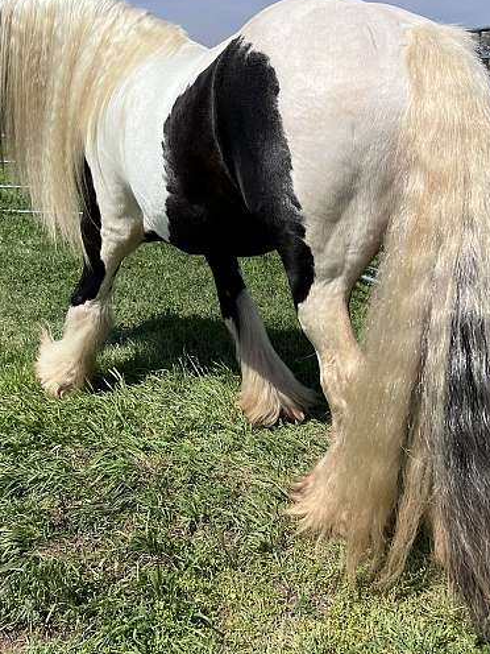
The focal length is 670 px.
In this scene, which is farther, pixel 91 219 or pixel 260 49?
pixel 91 219

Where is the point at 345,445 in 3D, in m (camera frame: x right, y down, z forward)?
(0.31, 0.36, 2.03)

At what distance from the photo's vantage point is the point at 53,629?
2.05 m

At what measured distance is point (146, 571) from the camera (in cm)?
218

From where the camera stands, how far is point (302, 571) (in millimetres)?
2201

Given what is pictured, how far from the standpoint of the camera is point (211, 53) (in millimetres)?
2397

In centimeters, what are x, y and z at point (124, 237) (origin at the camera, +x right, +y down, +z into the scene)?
(-54, -40, 300)

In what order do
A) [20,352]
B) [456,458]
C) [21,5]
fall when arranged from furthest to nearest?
[20,352], [21,5], [456,458]

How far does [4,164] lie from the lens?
3547mm

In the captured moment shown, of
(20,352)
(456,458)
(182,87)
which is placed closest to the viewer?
(456,458)

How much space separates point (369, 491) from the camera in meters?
2.00

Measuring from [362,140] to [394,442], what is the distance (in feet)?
2.80

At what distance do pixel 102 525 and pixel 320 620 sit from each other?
33.6 inches

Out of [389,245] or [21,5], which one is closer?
[389,245]

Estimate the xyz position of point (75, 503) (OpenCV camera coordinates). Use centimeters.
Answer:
(-63, 66, 252)

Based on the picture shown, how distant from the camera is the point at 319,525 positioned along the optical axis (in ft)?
7.53

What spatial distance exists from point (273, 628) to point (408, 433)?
71 cm

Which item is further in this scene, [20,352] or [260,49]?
[20,352]

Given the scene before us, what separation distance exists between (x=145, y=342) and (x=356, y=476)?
89.1 inches

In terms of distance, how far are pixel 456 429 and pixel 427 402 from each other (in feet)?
0.33

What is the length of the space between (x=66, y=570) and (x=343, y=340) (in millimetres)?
1165

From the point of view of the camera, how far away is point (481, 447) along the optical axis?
177 centimetres

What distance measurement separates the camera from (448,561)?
1.90 metres
